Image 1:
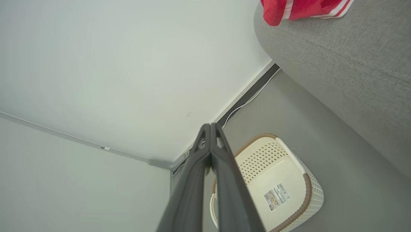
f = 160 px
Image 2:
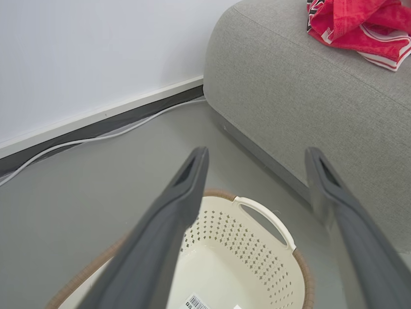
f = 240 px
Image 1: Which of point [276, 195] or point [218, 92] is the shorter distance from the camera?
point [276, 195]
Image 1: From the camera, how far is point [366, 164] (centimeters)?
32.5
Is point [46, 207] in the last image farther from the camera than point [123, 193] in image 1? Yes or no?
No
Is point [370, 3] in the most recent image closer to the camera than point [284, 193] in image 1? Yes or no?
Yes
